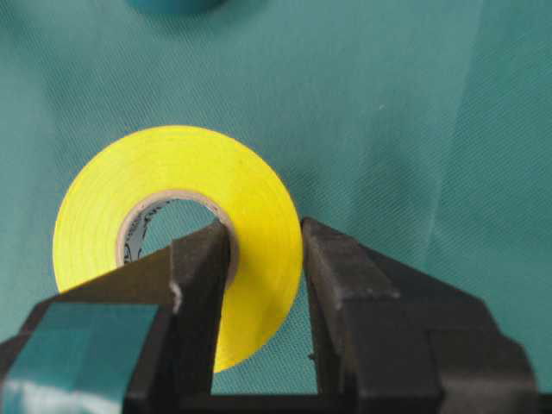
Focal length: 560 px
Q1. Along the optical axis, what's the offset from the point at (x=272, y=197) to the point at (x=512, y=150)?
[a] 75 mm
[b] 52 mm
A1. a

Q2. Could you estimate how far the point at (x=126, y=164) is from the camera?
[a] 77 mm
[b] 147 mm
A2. b

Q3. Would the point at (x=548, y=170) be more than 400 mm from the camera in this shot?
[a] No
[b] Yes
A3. a

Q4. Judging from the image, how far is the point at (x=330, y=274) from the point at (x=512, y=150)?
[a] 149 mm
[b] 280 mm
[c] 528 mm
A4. a

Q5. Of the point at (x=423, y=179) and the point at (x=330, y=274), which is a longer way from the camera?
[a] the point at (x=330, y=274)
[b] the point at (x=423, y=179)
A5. b

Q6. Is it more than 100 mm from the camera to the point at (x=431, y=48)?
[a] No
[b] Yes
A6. b

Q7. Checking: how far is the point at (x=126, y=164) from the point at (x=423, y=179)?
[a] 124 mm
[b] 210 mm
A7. a

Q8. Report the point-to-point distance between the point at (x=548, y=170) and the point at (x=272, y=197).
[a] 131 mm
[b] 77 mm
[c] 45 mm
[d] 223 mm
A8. a

